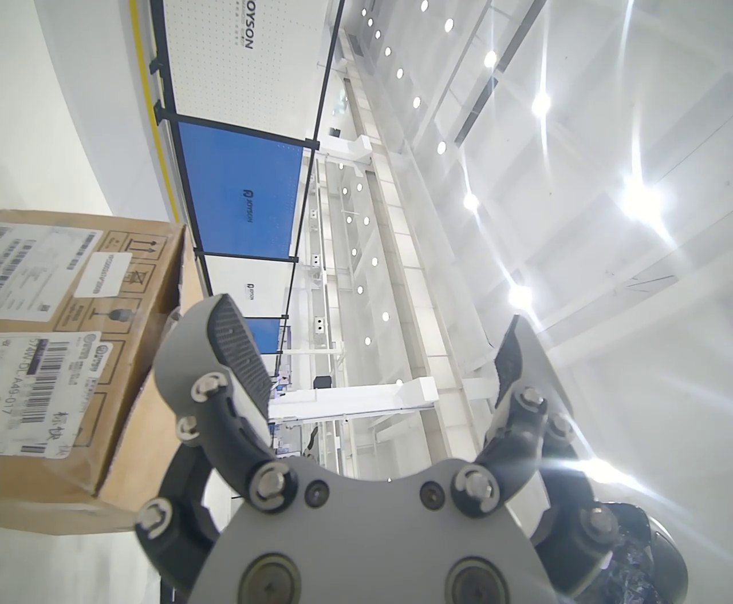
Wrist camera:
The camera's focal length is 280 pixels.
> At what distance from the camera does the spot at <615, 99> appear (metres)? Just the number.
3.35
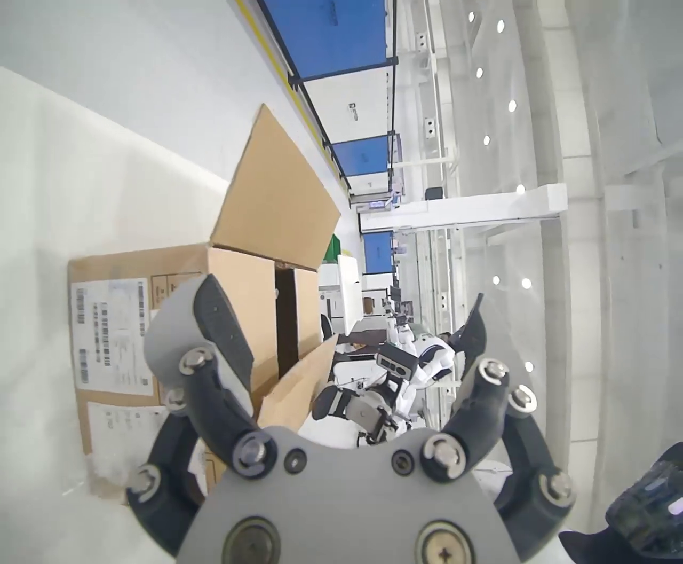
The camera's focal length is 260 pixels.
> At what distance from the camera does the spot at <311, 18> appear (metres)? Just the number.
1.99
